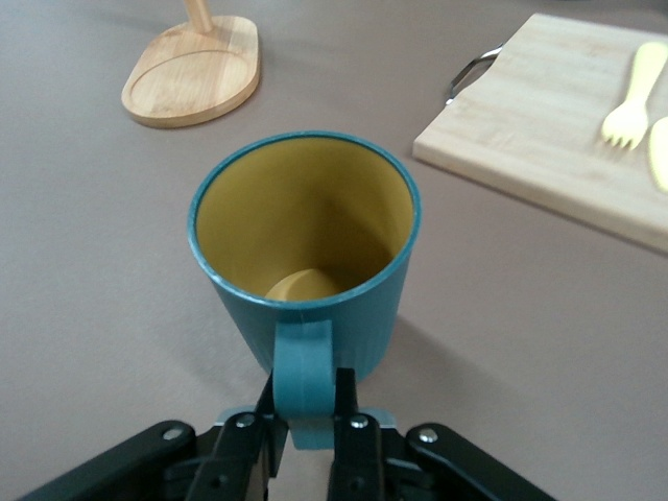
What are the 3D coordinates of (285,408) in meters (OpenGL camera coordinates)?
(-0.015, -0.046, -0.120)

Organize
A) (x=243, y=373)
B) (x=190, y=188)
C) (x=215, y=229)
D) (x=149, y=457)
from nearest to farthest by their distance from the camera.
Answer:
1. (x=149, y=457)
2. (x=215, y=229)
3. (x=243, y=373)
4. (x=190, y=188)

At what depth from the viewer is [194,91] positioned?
39.0cm

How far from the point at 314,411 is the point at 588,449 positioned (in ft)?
0.47

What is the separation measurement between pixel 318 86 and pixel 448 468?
1.215 ft

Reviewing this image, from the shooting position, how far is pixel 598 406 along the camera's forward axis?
192 millimetres

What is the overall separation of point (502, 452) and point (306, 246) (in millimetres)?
136

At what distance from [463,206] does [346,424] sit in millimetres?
202

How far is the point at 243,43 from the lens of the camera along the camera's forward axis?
0.44 meters

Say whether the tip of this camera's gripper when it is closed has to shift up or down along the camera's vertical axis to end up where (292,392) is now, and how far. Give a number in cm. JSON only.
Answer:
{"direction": "up", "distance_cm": 2.2}

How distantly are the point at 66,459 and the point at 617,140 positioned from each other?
38.4 cm

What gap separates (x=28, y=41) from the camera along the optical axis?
1.752 ft

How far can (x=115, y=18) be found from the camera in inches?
21.98

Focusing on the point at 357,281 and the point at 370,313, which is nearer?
the point at 370,313

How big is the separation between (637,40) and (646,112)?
0.386 ft

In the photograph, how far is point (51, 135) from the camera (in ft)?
1.27

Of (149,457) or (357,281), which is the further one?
(357,281)

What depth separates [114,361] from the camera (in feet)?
0.76

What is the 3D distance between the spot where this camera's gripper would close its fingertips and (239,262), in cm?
7.1

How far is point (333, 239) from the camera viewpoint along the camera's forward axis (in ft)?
0.68

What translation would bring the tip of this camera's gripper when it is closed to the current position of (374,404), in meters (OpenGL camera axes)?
(0.029, -0.013, -0.039)

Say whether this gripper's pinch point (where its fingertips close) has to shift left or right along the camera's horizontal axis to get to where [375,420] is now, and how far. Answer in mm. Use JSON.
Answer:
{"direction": "right", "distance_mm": 22}

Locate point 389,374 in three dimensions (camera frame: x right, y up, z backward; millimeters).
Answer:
(28, -63, -212)

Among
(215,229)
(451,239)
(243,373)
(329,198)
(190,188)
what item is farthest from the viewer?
(190,188)

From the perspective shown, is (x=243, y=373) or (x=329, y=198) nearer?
(x=329, y=198)

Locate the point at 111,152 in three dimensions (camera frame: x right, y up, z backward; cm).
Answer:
(-20.2, 9.1, -35.9)

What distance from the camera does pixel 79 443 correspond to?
205 mm
